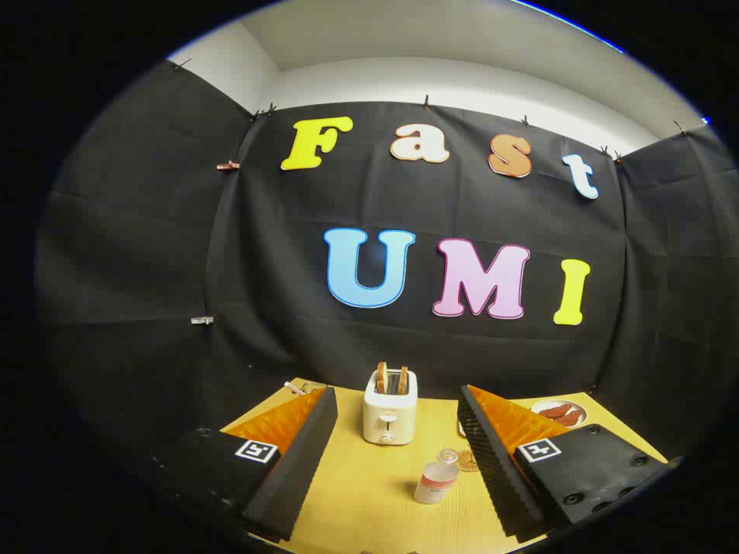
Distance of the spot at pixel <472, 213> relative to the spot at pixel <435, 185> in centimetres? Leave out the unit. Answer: 17.5
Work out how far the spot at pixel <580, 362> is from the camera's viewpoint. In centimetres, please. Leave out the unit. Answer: 72.8
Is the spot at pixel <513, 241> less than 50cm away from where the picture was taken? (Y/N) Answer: N.
